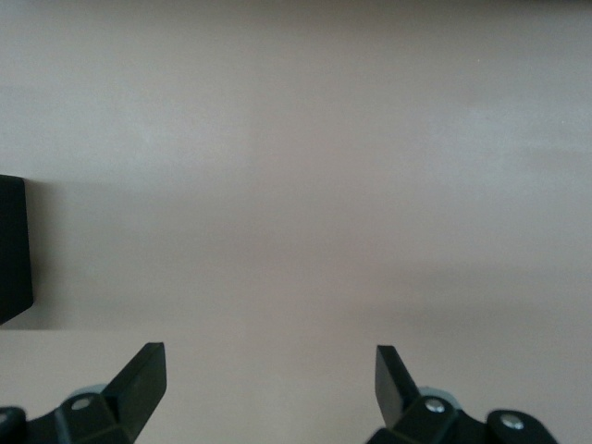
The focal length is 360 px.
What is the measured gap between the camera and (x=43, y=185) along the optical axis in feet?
1.91

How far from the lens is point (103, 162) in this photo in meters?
0.58

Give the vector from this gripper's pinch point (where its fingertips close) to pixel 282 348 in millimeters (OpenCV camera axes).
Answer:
(-16, 155, 450)

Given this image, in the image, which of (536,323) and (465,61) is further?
(536,323)

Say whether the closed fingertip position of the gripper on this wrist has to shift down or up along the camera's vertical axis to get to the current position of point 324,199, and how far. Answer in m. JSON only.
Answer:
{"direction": "up", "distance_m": 0.099}

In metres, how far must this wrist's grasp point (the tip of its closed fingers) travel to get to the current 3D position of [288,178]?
0.44

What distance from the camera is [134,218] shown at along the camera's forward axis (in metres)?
0.59

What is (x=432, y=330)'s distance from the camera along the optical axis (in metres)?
0.61

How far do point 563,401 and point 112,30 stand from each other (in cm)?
98.4

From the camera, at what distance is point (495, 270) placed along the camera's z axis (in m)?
0.60

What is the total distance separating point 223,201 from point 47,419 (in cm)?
49.5

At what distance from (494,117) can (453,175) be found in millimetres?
112

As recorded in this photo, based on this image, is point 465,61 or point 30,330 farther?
point 30,330

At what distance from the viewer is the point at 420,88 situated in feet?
1.87

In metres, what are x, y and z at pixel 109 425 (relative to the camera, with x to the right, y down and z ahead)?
(-0.051, 0.055, 0.097)

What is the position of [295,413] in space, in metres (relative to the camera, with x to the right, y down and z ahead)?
(-0.005, 0.335, 0.626)

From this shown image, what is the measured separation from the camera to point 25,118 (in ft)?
1.88

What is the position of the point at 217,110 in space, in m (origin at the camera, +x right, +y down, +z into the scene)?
(-0.129, -0.181, 0.573)

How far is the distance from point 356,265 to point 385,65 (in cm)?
32.6

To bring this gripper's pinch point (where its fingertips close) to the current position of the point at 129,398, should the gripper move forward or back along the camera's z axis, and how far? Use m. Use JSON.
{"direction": "back", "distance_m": 0.045}

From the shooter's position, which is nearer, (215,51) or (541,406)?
(215,51)

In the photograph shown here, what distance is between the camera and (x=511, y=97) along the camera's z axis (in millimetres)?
573

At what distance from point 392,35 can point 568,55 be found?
28.3cm

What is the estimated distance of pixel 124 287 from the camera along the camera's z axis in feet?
1.97

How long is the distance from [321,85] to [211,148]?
0.20 metres
